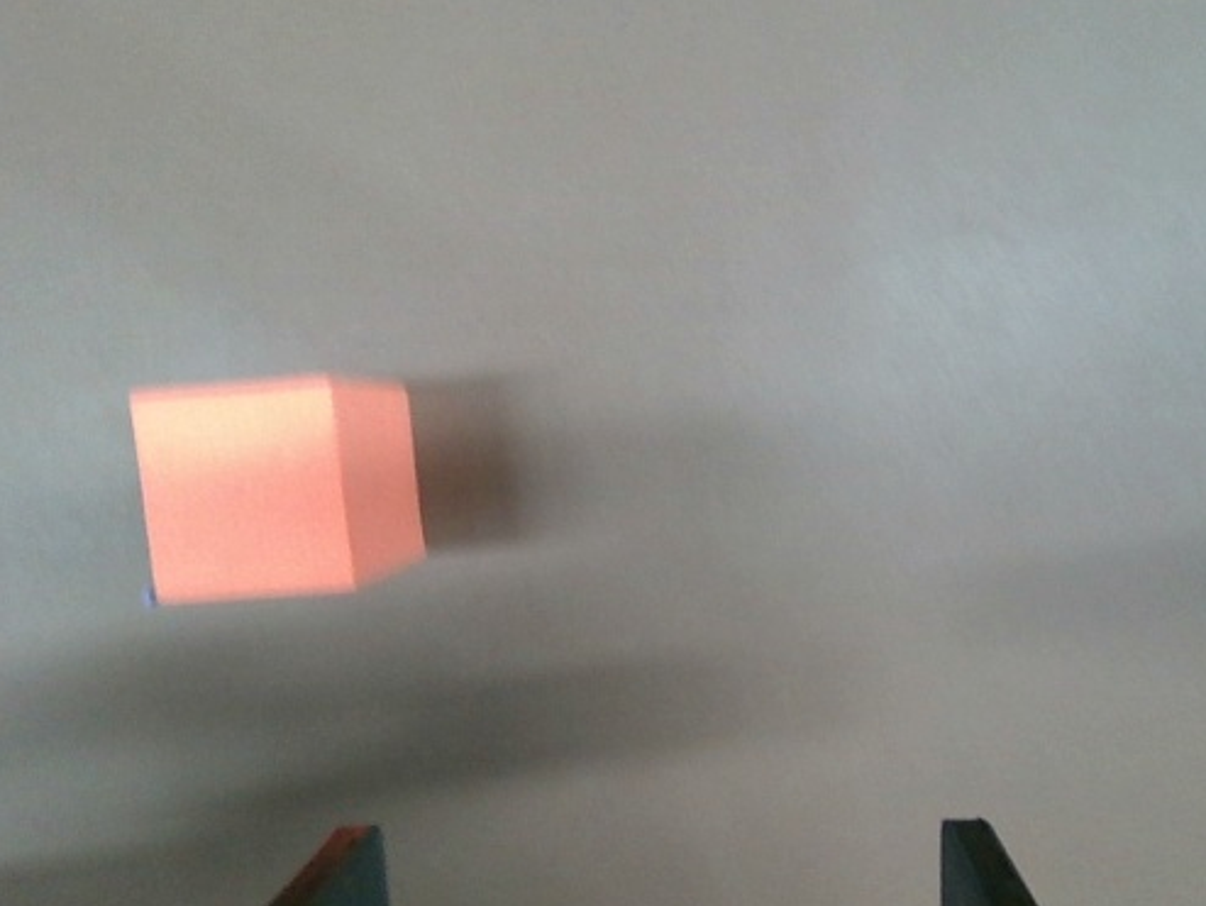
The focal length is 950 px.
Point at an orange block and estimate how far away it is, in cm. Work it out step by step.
Position in the image: (279, 484)
Edge pixels: (144, 497), (415, 477)
Size in pixels = √((415 - 144)² + (497 - 477)²) = 272 px
Actual size ≈ 8.0 cm
Distance from the camera = focal length × actual size / size in pixels = 950 × 8.0 / 272 = 27.9 cm
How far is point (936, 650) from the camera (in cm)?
33.4
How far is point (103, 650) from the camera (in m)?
0.340
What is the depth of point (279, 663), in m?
0.339
